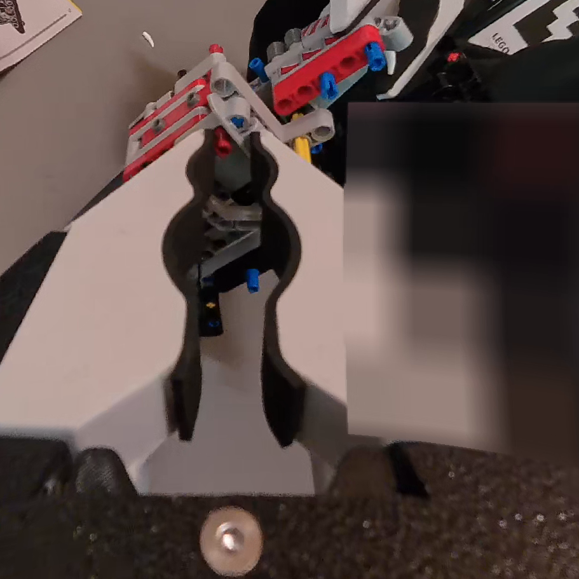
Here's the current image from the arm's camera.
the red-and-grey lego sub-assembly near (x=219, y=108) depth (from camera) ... 15 cm
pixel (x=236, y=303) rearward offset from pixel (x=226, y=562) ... 26 cm
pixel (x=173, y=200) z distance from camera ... 10 cm
